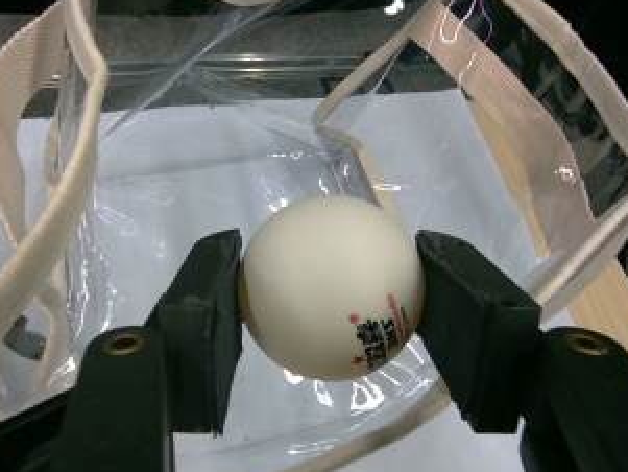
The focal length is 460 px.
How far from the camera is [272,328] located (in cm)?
8.5

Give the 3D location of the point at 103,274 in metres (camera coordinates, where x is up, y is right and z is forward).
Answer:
(-0.026, -0.143, 0.299)

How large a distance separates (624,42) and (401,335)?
152.2 cm

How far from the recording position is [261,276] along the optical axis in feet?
0.284

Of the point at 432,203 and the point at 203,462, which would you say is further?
the point at 432,203

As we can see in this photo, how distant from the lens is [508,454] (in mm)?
306

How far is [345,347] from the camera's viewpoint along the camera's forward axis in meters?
0.082

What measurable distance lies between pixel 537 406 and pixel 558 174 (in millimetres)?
184

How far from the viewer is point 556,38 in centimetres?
23.6

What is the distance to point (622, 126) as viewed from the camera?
0.184m

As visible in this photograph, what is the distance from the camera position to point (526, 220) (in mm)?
400

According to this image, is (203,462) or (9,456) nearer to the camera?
(9,456)

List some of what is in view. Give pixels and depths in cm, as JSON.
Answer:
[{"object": "white ping-pong ball", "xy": [330, 289], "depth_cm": 8.1}]

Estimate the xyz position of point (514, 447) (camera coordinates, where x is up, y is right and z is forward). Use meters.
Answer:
(-0.142, 0.134, 0.309)

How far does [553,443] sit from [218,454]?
0.795 ft

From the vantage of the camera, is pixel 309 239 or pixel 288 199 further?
pixel 288 199

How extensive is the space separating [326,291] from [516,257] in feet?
1.116

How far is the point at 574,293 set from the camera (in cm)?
20.5
